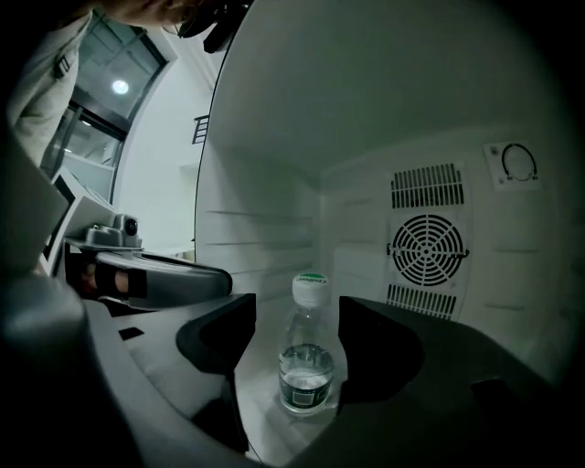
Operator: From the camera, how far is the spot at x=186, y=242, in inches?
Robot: The camera is 106.1 in from the spot at x=186, y=242.
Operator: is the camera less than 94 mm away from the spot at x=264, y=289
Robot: nope
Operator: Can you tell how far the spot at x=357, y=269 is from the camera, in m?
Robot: It's about 0.195 m away.
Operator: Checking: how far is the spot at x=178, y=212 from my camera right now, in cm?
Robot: Close to 241.5 cm.
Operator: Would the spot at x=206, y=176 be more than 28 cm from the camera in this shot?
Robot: nope
